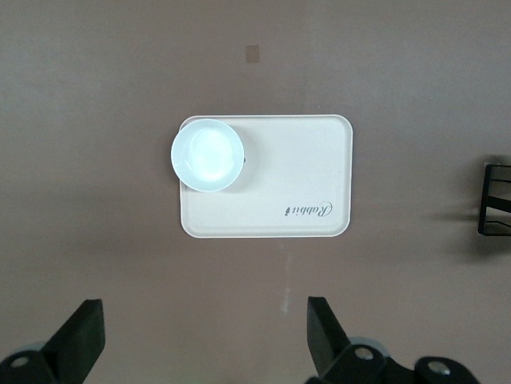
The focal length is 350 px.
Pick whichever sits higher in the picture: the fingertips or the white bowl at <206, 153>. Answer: The white bowl at <206, 153>
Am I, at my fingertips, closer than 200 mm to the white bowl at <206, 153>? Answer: No
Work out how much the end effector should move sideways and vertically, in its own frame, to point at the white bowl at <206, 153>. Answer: Left: 28 mm; up: 59 mm
